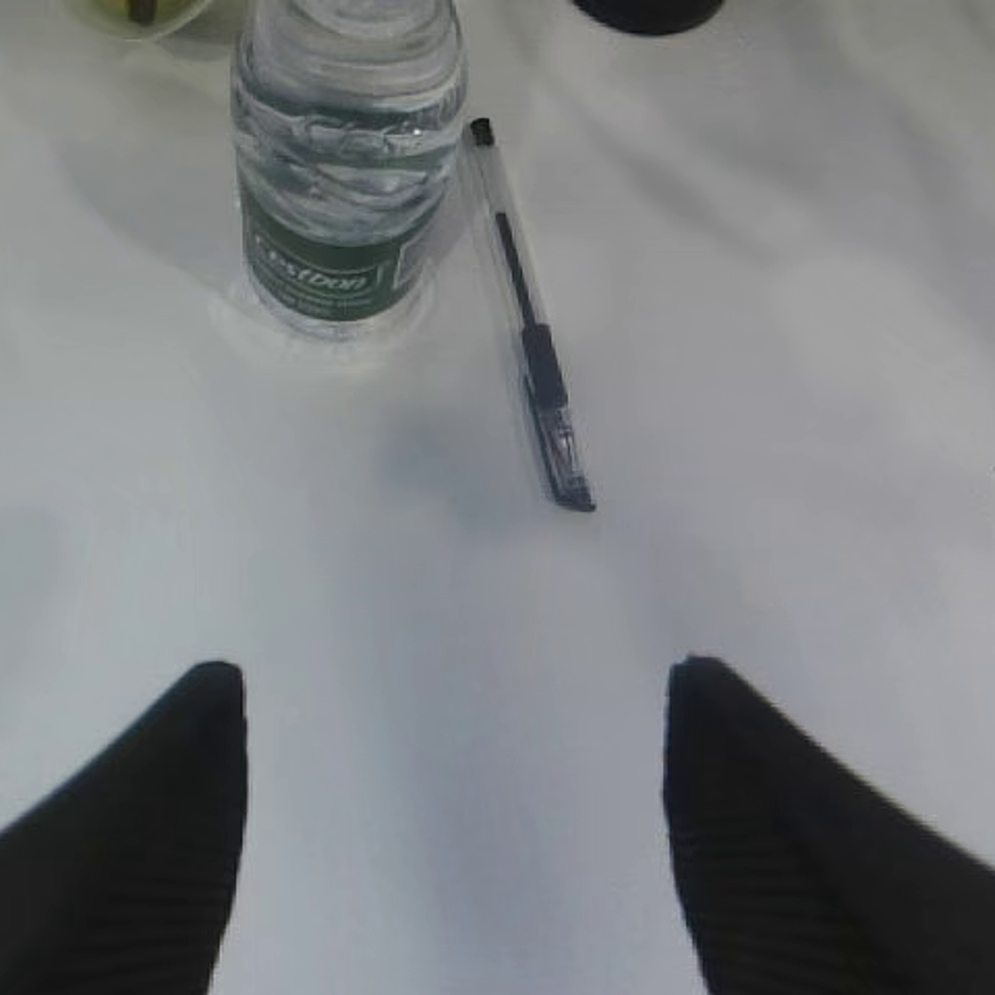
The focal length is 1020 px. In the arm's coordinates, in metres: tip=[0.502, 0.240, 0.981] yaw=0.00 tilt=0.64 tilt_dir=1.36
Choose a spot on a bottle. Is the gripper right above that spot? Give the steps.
Bottle: at (349, 88)
Going straight down, the gripper lands at: (344, 734)
Offset right in the image ≈ -0.013 m
Offset up in the image ≈ 0.142 m
Image right, in the arm's axes = (cos(yaw), sin(yaw)) = (cos(0.00), sin(0.00)) = (1.000, 0.000)
Image up, in the arm's axes = (-sin(yaw), cos(yaw)) = (0.000, 1.000)
Move = offset right × image right + offset up × image up = -0.013 × (1.000, 0.000) + 0.142 × (0.000, 1.000) = (-0.013, 0.142) m
Goal = tip + move = (0.502, 0.240) + (-0.013, 0.142) = (0.489, 0.382) m
Distance to move = √((-0.013)² + 0.142²) = 0.143 m
Lined up (within 0.02 m)? 0.143 ≥ 0.02, so no
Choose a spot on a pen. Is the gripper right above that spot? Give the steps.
Pen: at (544, 378)
Going straight down, the gripper lands at: (344, 734)
Offset right in the image ≈ 0.064 m
Offset up in the image ≈ 0.120 m
Image right, in the arm's axes = (cos(yaw), sin(yaw)) = (cos(0.00), sin(0.00)) = (1.000, 0.000)
Image up, in the arm's axes = (-sin(yaw), cos(yaw)) = (0.000, 1.000)
Move = offset right × image right + offset up × image up = 0.064 × (1.000, 0.000) + 0.120 × (0.000, 1.000) = (0.064, 0.120) m
Goal = tip + move = (0.502, 0.240) + (0.064, 0.120) = (0.566, 0.360) m
Distance to move = √(0.064² + 0.120²) = 0.136 m
Lined up (within 0.02 m)? 0.136 ≥ 0.02, so no
